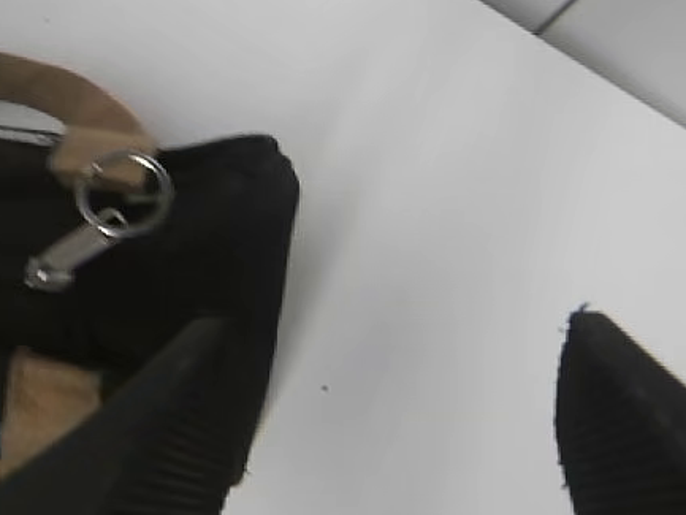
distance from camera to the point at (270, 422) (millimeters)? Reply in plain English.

Looking through the camera, the point at (270, 422) is about 388 mm away.

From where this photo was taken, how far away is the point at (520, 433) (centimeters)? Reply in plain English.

Measured from the camera, the point at (520, 433) is 40.1 cm away.

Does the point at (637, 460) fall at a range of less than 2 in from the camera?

No

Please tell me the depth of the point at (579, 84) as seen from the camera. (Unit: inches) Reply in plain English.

The camera sees the point at (579, 84) at a depth of 17.0 in.

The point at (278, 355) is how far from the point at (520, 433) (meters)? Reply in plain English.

From the point at (520, 433) to the point at (278, 355) it is 0.131 m.

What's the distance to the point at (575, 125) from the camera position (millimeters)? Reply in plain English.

Measured from the camera, the point at (575, 125) is 428 mm away.

